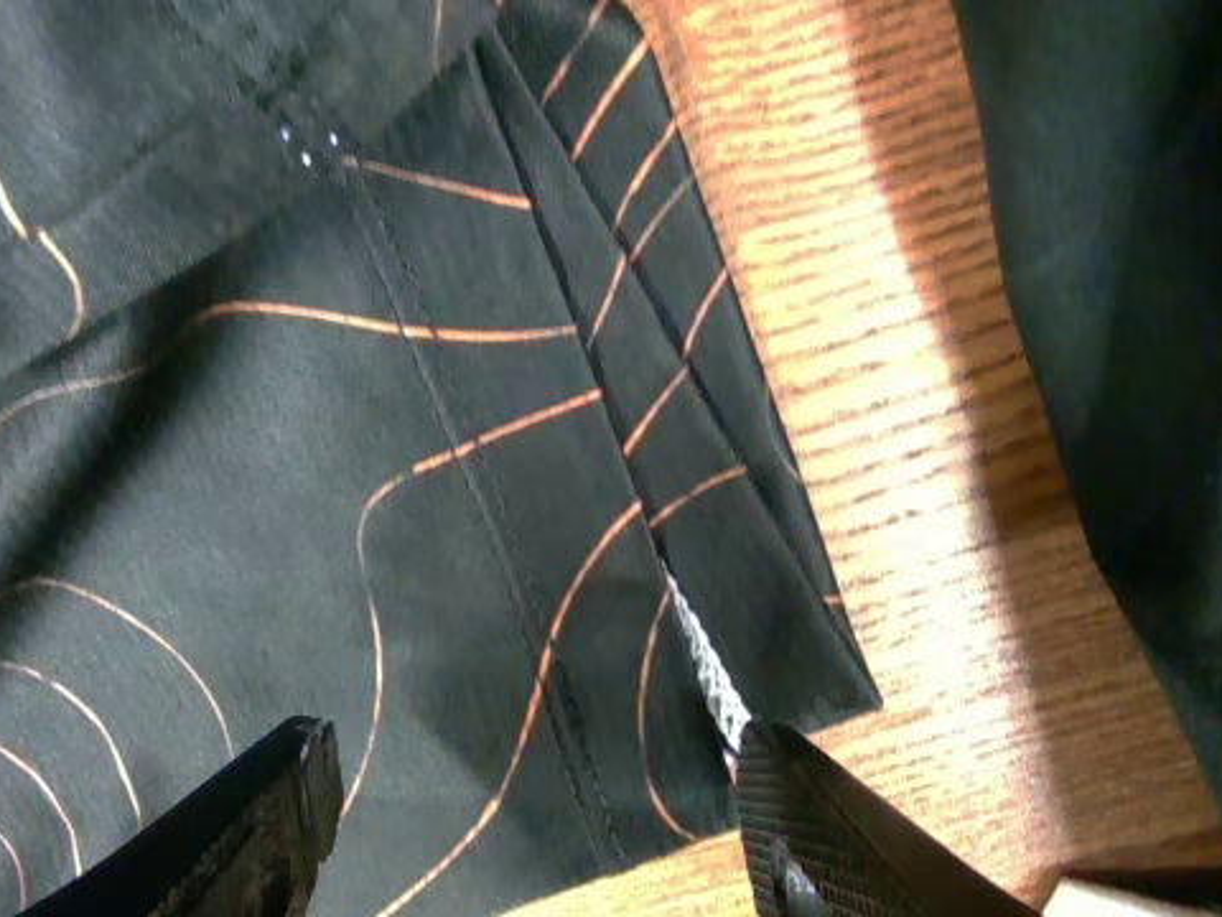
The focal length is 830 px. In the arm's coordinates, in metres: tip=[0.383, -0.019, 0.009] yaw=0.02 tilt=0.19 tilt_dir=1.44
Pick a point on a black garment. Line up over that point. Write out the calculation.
Black garment: at (248, 380)
Spot straight below the gripper: (532, 683)
Offset right in the picture ≈ -0.034 m
Offset up in the picture ≈ 0.042 m
Picture right, in the arm's axes = (cos(yaw), sin(yaw)) = (cos(0.02), sin(0.02)) = (1.000, 0.020)
Picture up, in the arm's axes = (-sin(yaw), cos(yaw)) = (-0.020, 1.000)
Move = offset right * picture right + offset up * picture up = -0.034 * (1.000, 0.020) + 0.042 * (-0.020, 1.000) = (-0.035, 0.041) m
Goal = tip + move = (0.383, -0.019) + (-0.035, 0.041) = (0.348, 0.022) m
Length of the move = sqrt((-0.035)^2 + 0.041^2) = 0.054 m
Lined up before the move (within 0.02 m)? 0.054 >= 0.02, so no
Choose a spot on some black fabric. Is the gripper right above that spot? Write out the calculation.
Black fabric: at (1169, 110)
Spot straight below the gripper: (532, 683)
Offset right in the picture ≈ 0.062 m
Offset up in the picture ≈ 0.071 m
Picture right, in the arm's axes = (cos(yaw), sin(yaw)) = (cos(0.02), sin(0.02)) = (1.000, 0.020)
Picture up, in the arm's axes = (-sin(yaw), cos(yaw)) = (-0.020, 1.000)
Move = offset right * picture right + offset up * picture up = 0.062 * (1.000, 0.020) + 0.071 * (-0.020, 1.000) = (0.061, 0.072) m
Goal = tip + move = (0.383, -0.019) + (0.061, 0.072) = (0.444, 0.053) m
Length of the move = sqrt(0.061^2 + 0.072^2) = 0.094 m
Lined up (within 0.02 m)? 0.094 >= 0.02, so no
